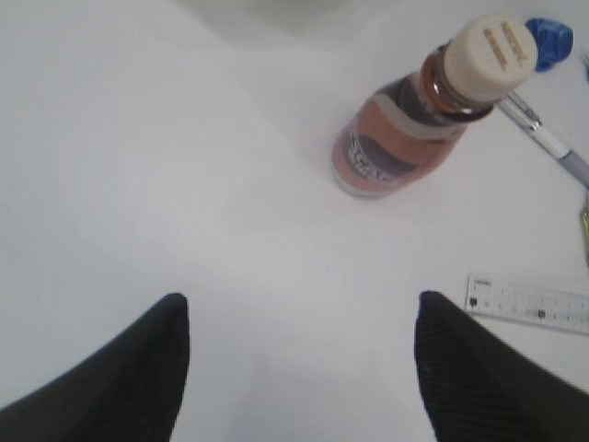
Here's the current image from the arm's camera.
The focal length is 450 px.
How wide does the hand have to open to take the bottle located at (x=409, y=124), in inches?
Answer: My estimate is 1.5 inches.
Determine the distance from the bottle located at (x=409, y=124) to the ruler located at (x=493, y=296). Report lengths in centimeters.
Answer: About 17.7 centimeters.
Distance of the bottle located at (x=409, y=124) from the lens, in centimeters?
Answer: Maybe 21.6 centimeters.
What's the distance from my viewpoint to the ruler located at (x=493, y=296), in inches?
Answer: Estimated at 12.9 inches.
